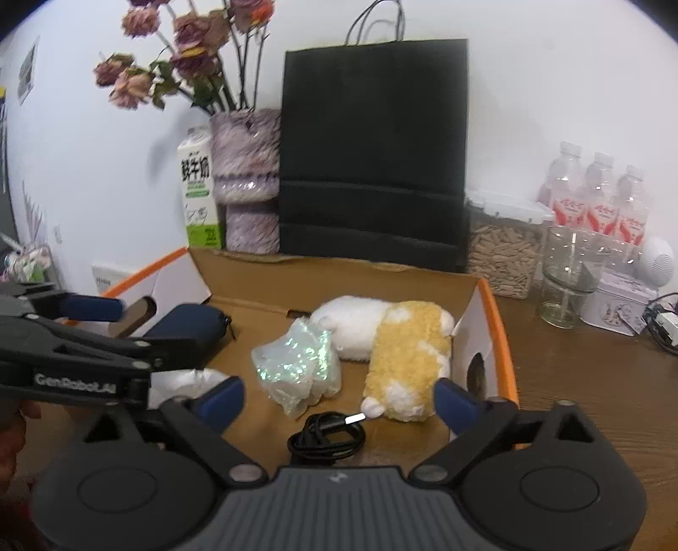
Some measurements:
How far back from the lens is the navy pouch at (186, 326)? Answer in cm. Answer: 26.0 cm.
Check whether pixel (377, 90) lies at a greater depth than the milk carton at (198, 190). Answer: No.
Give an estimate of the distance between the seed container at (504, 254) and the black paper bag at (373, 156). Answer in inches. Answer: 8.1 in.
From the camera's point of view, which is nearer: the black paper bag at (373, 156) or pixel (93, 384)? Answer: Pixel (93, 384).
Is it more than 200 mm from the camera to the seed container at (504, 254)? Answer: Yes.
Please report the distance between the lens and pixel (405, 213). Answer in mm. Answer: 379 mm.
